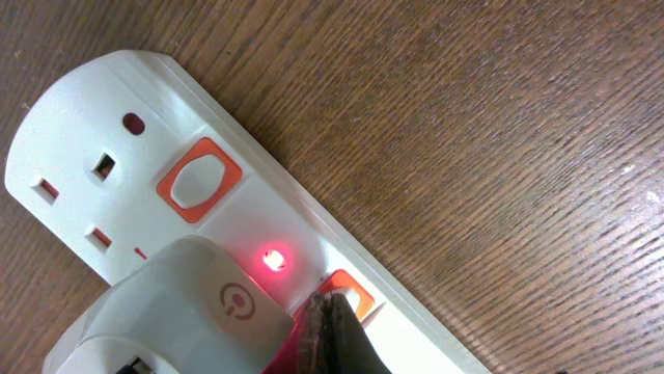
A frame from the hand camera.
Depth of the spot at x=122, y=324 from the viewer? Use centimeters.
7.0 centimeters
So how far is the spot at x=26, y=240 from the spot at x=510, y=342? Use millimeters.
209 millimeters
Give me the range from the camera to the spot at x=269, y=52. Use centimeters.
11.0 centimeters
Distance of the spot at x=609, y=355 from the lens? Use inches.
4.5 inches
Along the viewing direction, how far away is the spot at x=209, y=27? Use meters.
0.111 meters
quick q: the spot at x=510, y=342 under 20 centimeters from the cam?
Yes
